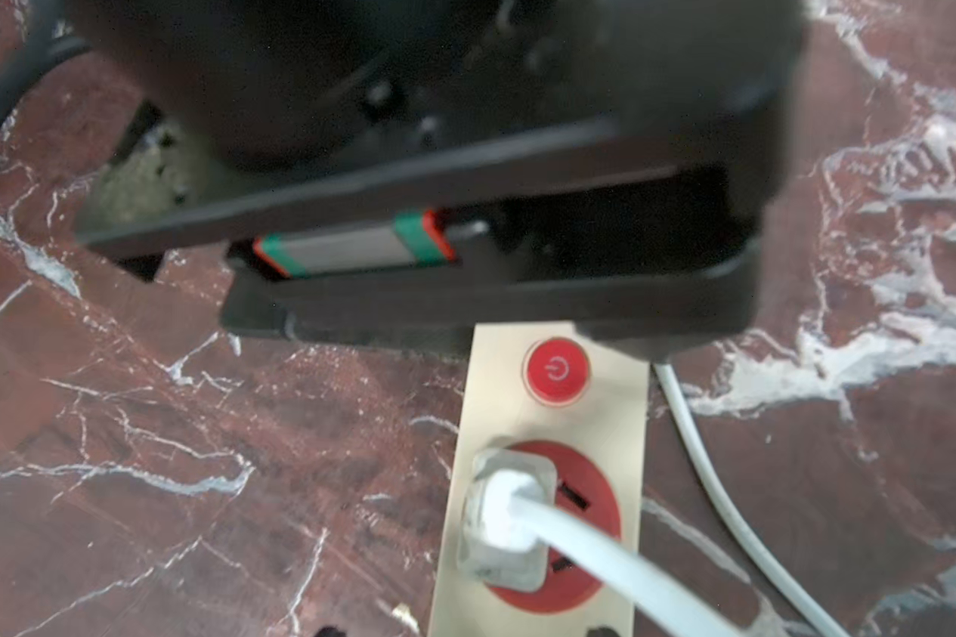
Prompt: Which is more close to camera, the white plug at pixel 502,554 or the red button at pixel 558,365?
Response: the white plug

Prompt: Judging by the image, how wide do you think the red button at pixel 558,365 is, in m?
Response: about 0.016 m

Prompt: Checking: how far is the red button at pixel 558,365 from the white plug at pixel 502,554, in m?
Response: about 0.047 m

